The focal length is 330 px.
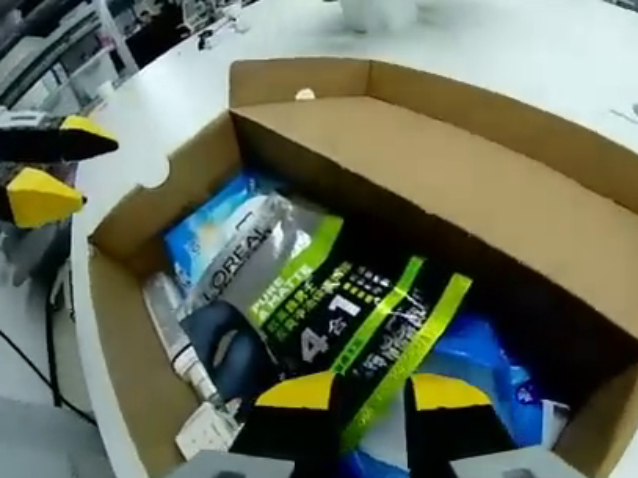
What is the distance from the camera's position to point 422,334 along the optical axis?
11.5cm

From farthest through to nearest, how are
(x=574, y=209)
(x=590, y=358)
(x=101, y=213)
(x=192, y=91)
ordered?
1. (x=192, y=91)
2. (x=101, y=213)
3. (x=574, y=209)
4. (x=590, y=358)

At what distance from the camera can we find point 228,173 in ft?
0.85

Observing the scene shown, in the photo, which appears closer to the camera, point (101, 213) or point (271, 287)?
point (271, 287)

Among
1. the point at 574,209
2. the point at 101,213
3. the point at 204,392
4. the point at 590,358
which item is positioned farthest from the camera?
the point at 101,213

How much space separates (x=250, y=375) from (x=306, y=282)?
0.05 m

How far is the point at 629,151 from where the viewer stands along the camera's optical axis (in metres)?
0.14

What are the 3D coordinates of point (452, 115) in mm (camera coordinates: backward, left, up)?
(-248, -110, 105)

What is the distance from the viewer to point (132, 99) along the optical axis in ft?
2.78

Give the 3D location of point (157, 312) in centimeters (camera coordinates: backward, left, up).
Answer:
(-21.8, 12.0, -5.3)

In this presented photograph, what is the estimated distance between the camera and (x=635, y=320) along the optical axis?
0.07m

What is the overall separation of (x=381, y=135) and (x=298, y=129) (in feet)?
0.17

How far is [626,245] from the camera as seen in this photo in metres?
0.11

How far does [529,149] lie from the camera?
20.4 centimetres

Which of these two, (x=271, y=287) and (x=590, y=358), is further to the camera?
(x=271, y=287)

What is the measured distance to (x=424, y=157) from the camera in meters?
0.17

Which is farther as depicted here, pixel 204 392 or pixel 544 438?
pixel 204 392

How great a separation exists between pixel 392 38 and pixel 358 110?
312 millimetres

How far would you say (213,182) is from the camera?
25.7 centimetres

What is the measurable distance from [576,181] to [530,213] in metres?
0.11

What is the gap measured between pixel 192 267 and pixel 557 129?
0.29 metres

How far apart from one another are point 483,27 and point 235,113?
1.466ft

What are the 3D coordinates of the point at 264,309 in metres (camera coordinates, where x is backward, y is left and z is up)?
(-0.166, 0.029, -0.036)
